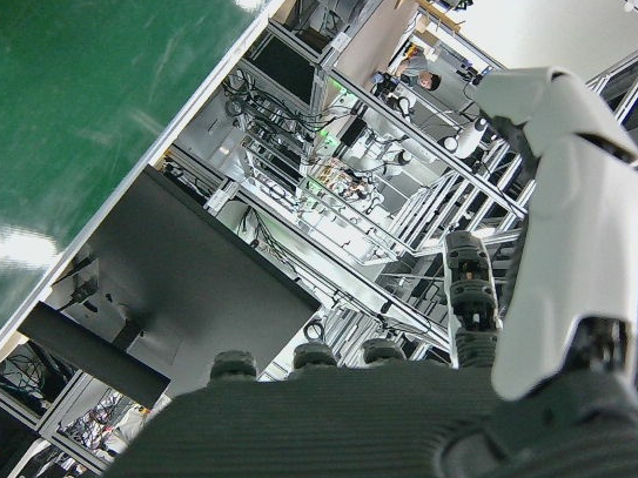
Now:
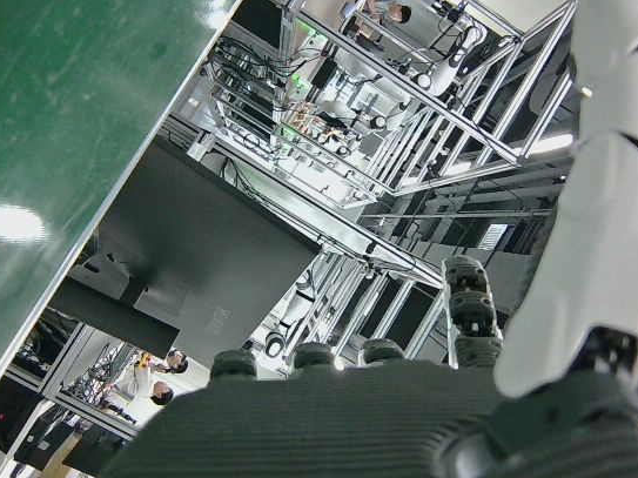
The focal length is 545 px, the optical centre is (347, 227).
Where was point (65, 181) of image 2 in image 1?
[22, 209]
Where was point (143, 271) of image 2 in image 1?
[140, 315]
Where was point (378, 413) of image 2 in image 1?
on the gripper
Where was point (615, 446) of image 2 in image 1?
on the gripper
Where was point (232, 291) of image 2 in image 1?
[227, 343]
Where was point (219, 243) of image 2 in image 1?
[216, 291]
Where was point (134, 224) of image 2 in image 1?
[133, 265]
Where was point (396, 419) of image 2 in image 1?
on the gripper
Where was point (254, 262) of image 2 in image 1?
[250, 313]
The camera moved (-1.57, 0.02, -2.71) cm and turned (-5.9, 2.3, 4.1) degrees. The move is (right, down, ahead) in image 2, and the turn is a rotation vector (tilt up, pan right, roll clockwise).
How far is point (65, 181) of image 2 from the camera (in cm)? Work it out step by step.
Match in image 1: (22, 209)
Lens distortion: small
Without the rotation = (22, 209) rotated by (5.9, -2.3, -4.1) degrees = (-13, 176)
Disparity in x = -13 - 65 = -78 px
Pixels from centre = -13 - 347 = -360 px
Depth = (focal length * move right - pixels from centre * move ahead) / disparity = (545 * (-1.57) - (-360) * (-2.71)) / (-78) = (-855.65 - 975.6) / (-78) = -1831.25 / (-78) = 23.5 cm
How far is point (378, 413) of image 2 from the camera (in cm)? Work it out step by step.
Match in image 1: it moves with the camera, so can't triangulate
Depth: about 8.8 cm
